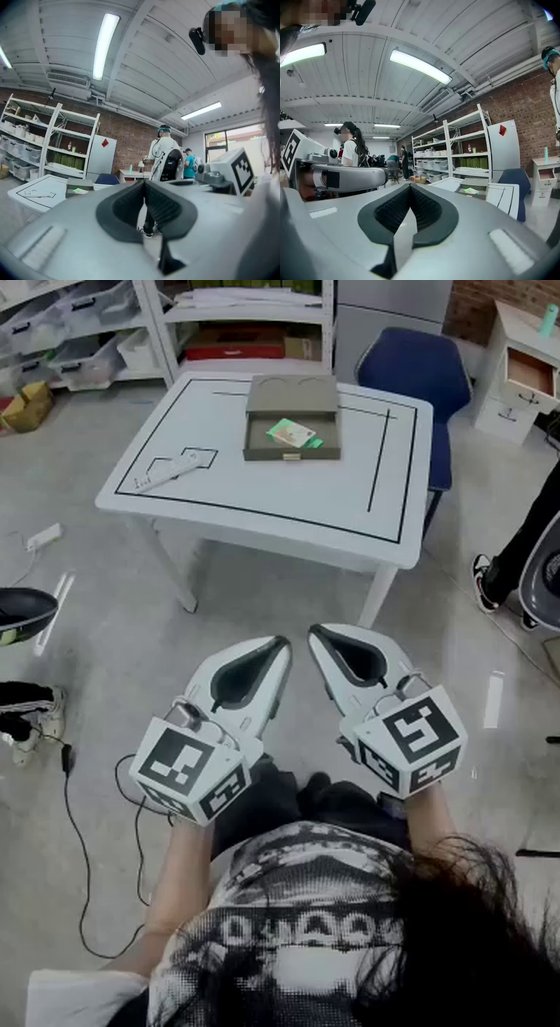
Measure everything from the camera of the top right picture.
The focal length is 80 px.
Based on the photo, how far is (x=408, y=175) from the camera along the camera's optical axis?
12.027 ft

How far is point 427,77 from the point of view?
1.758m

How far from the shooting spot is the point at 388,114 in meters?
3.216

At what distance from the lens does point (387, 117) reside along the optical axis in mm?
3549

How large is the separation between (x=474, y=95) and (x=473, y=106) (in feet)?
1.083

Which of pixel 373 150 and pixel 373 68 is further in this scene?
pixel 373 150

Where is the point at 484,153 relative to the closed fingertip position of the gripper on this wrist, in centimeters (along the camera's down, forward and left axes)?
(20.6, 130.6, -128.7)

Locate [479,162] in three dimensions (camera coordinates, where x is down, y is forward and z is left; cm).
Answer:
(49.6, 168.5, -138.8)

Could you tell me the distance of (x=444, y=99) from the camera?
2.298m

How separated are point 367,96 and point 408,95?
1.257m

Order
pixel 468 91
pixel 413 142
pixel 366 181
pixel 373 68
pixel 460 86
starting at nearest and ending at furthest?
pixel 366 181 < pixel 373 68 < pixel 468 91 < pixel 460 86 < pixel 413 142

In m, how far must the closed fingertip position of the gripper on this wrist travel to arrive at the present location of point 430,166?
2.670

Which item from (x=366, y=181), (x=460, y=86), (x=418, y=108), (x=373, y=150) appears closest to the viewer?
(x=366, y=181)

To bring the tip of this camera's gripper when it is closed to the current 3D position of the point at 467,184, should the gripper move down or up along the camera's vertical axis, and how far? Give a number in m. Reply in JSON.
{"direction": "down", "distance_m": 0.332}

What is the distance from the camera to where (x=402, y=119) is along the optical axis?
13.012 feet

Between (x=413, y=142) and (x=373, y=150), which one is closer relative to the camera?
(x=413, y=142)

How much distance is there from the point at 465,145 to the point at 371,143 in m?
5.858

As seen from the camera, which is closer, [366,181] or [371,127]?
[366,181]

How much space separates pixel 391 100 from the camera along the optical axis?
7.940 ft

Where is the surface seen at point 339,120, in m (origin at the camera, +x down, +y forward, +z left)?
(-0.945, 2.686, 3.595)

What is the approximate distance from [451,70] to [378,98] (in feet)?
7.067

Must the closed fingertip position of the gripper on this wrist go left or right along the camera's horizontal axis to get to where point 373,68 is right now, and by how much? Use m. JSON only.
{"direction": "left", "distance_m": 0.886}

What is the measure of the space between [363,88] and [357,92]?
23.4 cm

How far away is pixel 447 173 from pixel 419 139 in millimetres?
2020

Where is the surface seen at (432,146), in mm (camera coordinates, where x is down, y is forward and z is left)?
(258, 3380, -529)

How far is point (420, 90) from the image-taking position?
2190 millimetres

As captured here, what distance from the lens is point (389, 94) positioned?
215.0 centimetres
